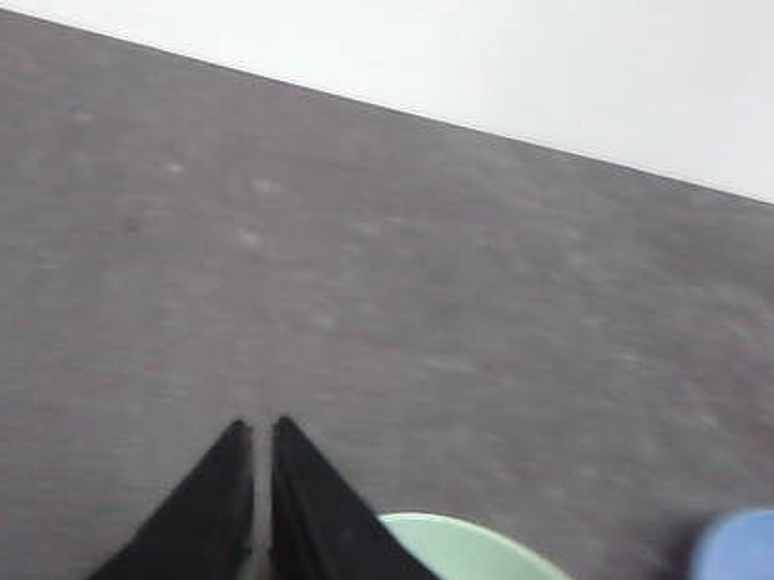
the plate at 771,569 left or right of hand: Right.
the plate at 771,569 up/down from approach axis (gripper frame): Down: 9.2 inches.
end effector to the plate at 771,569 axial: 9.4 inches.
